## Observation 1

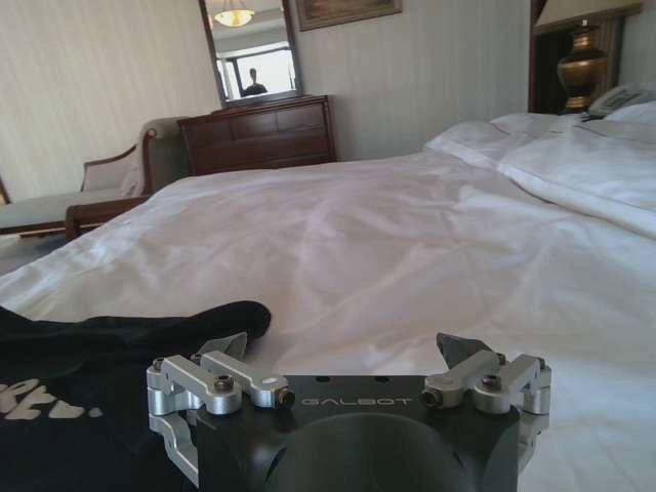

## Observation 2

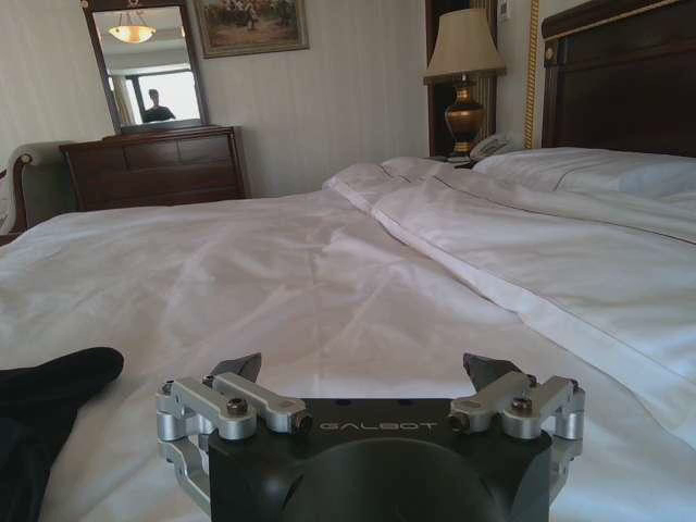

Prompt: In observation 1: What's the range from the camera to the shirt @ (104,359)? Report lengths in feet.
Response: I'd estimate 1.4 feet.

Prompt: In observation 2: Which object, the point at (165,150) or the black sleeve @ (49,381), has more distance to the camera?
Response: I'd go with the point at (165,150).

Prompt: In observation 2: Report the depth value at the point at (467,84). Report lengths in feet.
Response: That's 7.5 feet.

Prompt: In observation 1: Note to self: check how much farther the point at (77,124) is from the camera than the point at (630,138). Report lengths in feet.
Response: Depth difference is 9.4 feet.

